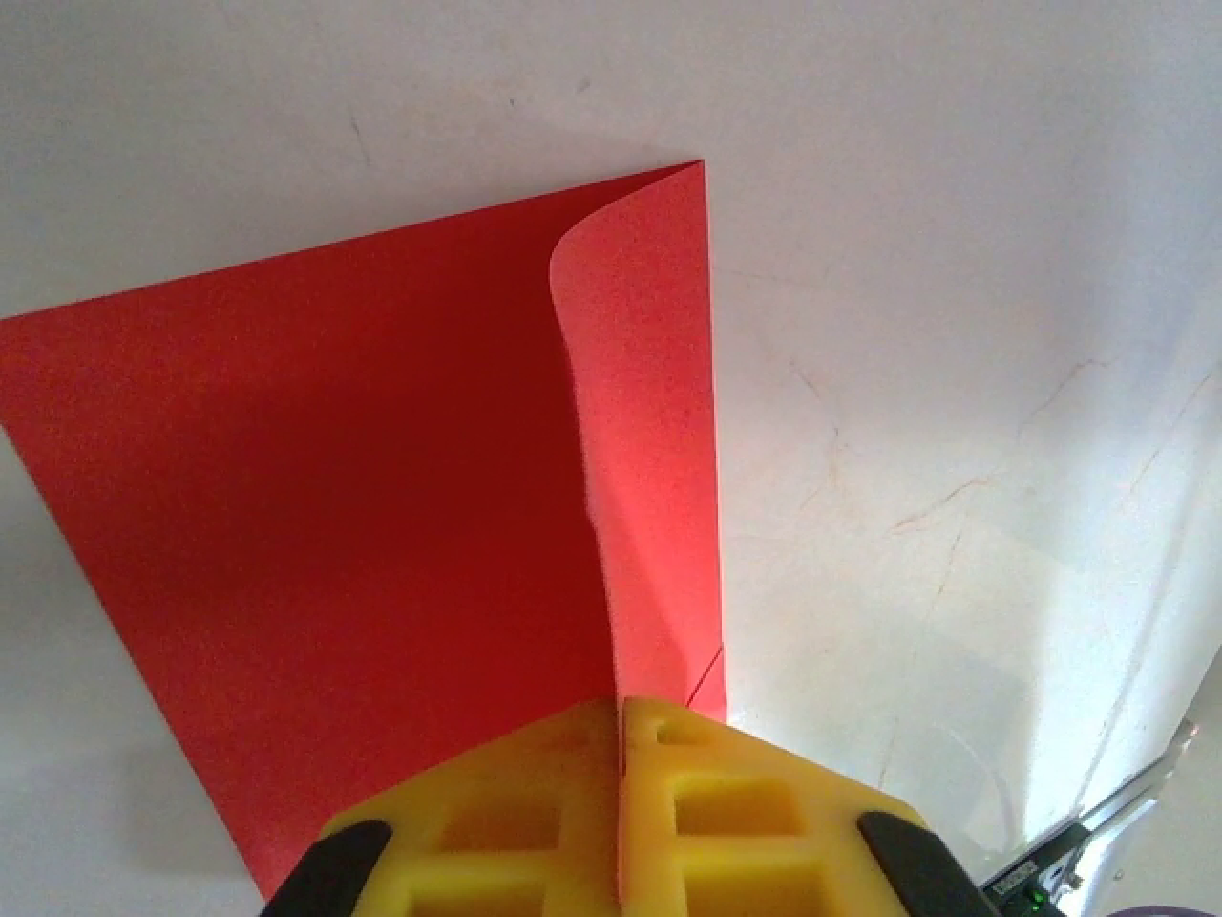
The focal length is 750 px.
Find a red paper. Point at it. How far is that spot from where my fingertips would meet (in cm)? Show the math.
Where the fingertips would meet: at (624, 737), depth ≈ 9.4 cm
Red paper: at (316, 467), depth ≈ 9.6 cm
Ahead = object depth - fingertip depth = 9.6 - 9.4 = 0.2 cm
Right of the fingertips ≈ -4.0 cm
Down from the fingertips ≈ -3.4 cm
Straight-line distance = √(ahead² + right² + down²) = √(0.2² + (-4.0)² + (-3.4)²) = 5.3 cm
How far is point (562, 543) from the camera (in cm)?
12.3
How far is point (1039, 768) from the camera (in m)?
0.36
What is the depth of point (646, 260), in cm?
11.4
